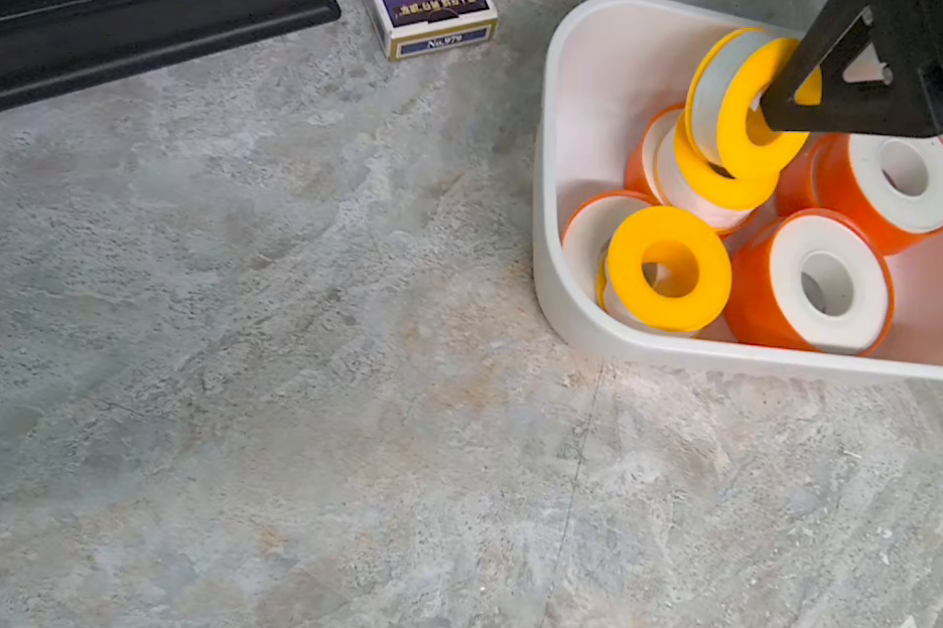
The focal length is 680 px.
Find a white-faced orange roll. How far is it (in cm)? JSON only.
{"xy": [808, 273], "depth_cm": 34.4}
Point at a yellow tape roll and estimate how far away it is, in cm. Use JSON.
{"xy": [660, 239], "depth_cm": 32.0}
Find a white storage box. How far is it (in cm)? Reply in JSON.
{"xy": [634, 41], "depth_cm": 34.3}
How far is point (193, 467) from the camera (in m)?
0.281
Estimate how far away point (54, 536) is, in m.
0.262
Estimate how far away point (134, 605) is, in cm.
26.4
